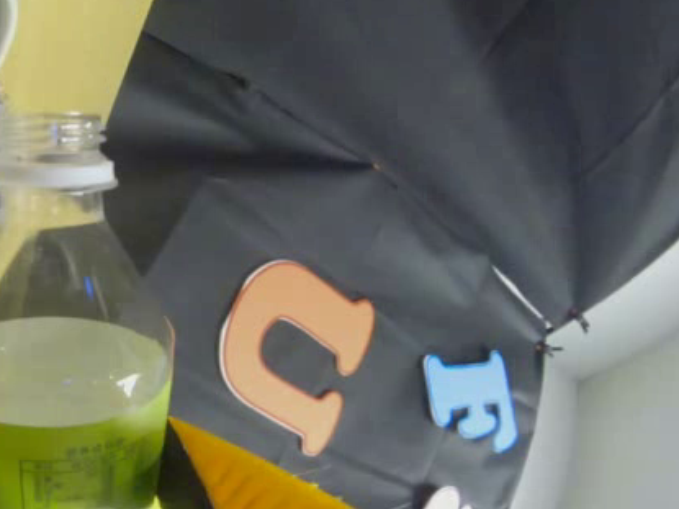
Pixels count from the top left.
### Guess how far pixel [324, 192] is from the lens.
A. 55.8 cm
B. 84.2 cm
B

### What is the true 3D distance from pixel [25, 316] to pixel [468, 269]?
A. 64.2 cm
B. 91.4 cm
B

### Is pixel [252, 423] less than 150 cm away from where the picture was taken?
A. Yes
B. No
A

